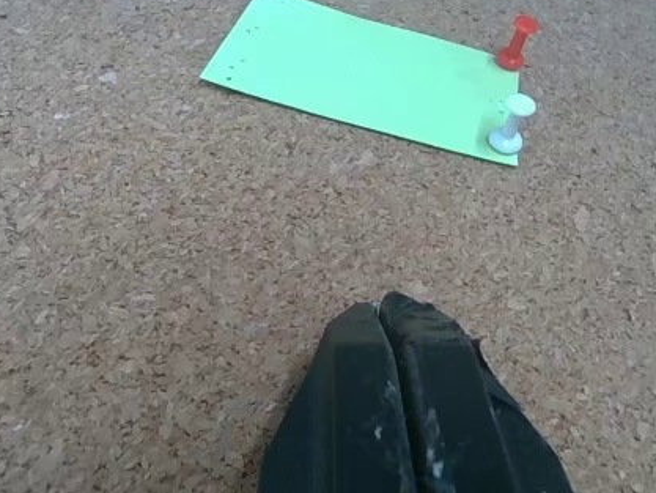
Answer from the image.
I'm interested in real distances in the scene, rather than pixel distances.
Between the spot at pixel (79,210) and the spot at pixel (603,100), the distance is 14 centimeters.
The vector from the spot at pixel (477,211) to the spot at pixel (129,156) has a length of 7 centimeters.
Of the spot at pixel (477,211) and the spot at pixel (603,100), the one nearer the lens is the spot at pixel (477,211).
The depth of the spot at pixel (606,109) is 17 centimeters.
